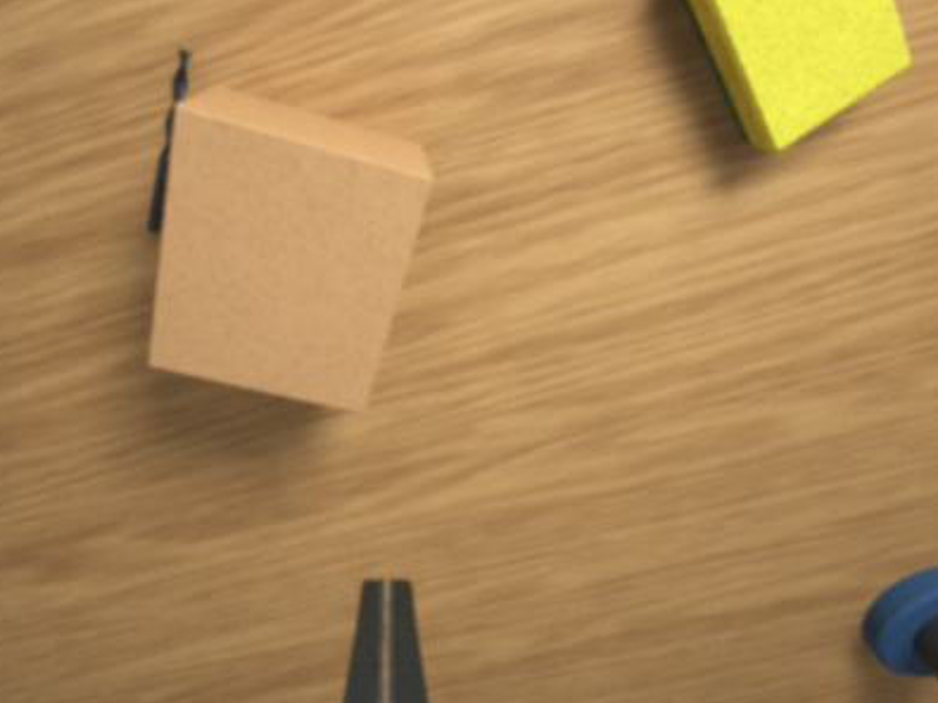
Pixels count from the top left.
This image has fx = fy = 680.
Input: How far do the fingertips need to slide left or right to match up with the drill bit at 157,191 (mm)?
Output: left by 106 mm
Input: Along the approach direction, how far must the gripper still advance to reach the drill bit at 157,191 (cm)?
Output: 21 cm
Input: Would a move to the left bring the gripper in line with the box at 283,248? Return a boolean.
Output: true
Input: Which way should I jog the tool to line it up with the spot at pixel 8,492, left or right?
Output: left
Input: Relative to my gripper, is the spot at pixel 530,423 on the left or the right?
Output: right
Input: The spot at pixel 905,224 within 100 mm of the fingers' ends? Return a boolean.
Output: false
